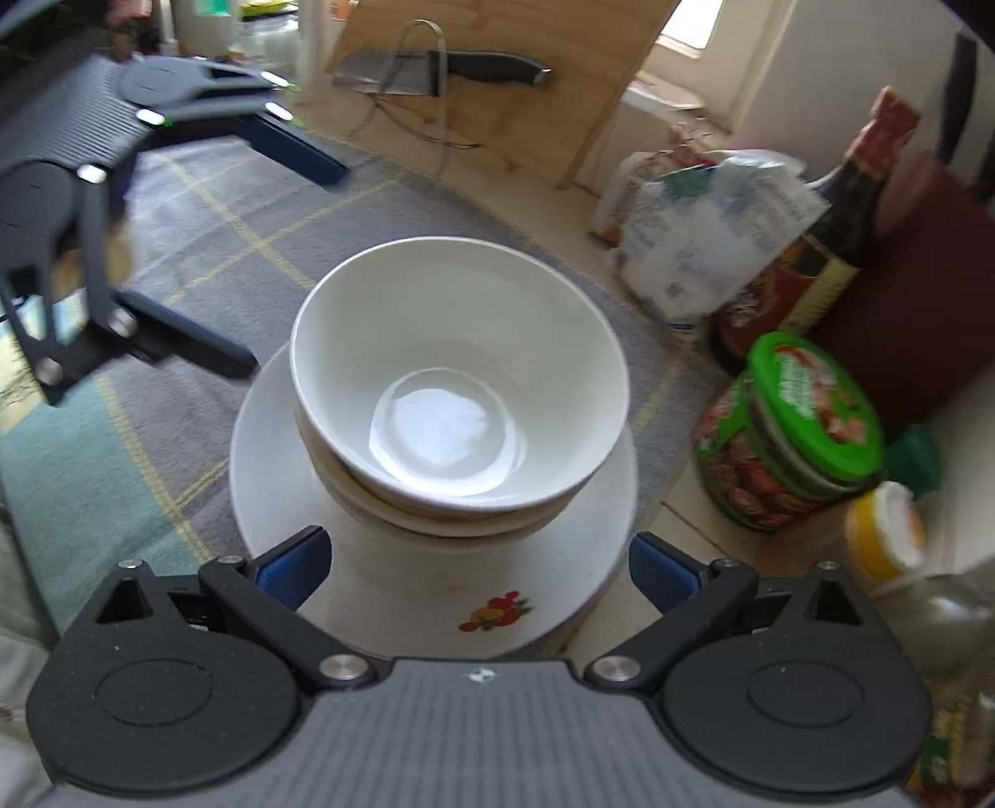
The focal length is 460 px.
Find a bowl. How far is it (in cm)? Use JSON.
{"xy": [464, 380], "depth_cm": 16.5}
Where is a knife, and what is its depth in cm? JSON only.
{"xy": [360, 71], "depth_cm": 37.1}
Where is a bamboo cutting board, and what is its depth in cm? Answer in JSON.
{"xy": [596, 43], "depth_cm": 24.5}
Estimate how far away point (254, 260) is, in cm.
30.0
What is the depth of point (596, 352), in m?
0.140
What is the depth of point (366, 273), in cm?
15.3
